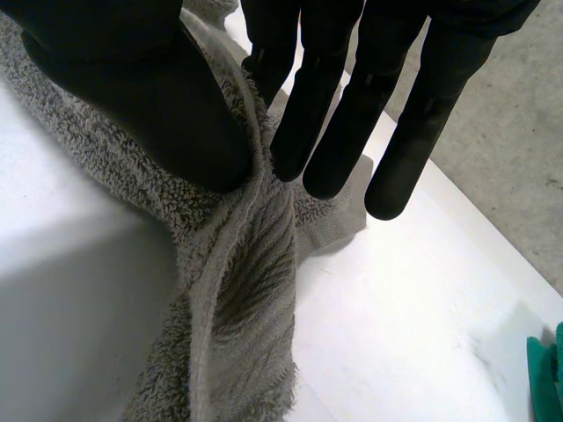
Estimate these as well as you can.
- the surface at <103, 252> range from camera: 15 centimeters
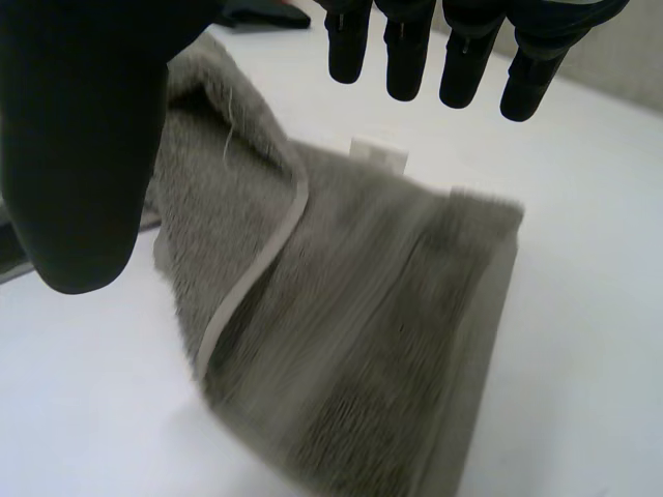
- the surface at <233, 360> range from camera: 20 centimeters
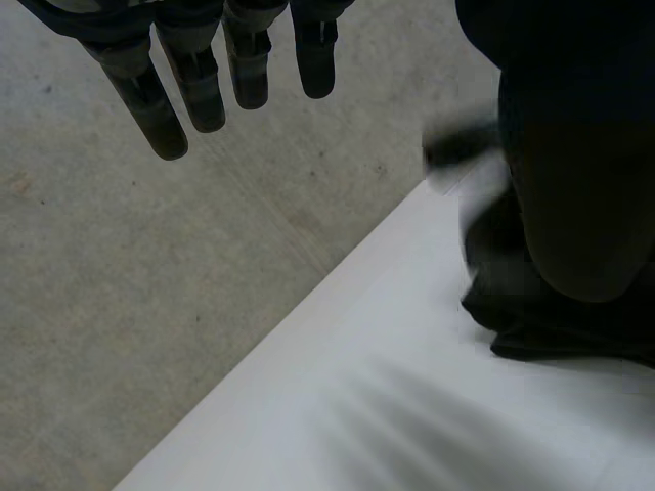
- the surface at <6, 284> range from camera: 55 centimeters
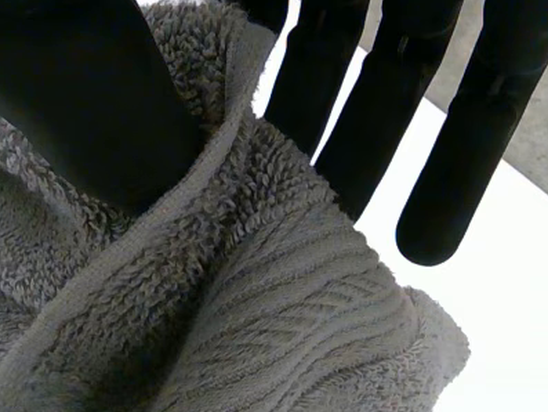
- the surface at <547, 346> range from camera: 36 centimeters
